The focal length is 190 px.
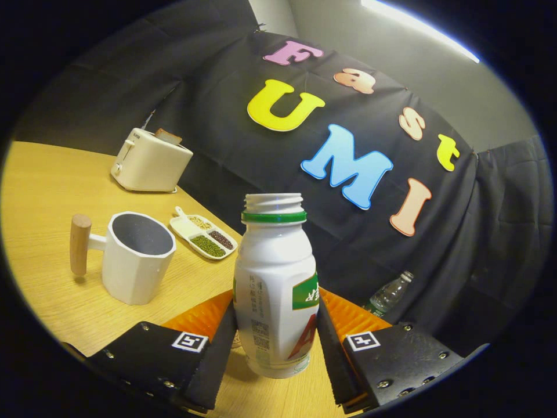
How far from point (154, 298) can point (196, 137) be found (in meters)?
0.812

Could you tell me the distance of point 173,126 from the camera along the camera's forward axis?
30.21 inches

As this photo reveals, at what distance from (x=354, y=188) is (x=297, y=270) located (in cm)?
69.8

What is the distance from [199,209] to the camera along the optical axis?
57.4 cm

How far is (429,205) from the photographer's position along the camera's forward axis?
0.686 metres

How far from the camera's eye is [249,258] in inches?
3.89

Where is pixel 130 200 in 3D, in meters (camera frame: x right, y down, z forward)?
(-0.345, -0.027, 0.345)

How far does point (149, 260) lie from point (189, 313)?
0.190 ft

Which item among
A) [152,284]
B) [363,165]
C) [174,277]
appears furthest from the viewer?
[363,165]

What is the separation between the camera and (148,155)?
364 millimetres

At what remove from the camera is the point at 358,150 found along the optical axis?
70.9cm

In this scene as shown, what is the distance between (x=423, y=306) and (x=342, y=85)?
4.141 ft

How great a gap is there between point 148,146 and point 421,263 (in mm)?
1126

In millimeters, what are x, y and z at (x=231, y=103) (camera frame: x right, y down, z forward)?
(-220, -573, 743)

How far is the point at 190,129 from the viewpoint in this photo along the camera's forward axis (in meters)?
0.761

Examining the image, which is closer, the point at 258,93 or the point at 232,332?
the point at 232,332

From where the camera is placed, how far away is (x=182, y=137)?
0.765 meters

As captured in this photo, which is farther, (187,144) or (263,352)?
(187,144)

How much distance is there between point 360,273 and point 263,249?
0.777 m

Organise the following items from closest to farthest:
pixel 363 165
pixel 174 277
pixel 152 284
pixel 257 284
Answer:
pixel 257 284
pixel 152 284
pixel 174 277
pixel 363 165

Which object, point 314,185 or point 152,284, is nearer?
point 152,284

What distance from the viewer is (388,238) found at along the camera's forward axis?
27.83 inches

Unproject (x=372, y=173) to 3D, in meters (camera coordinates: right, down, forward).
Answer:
(0.386, -0.170, 0.707)
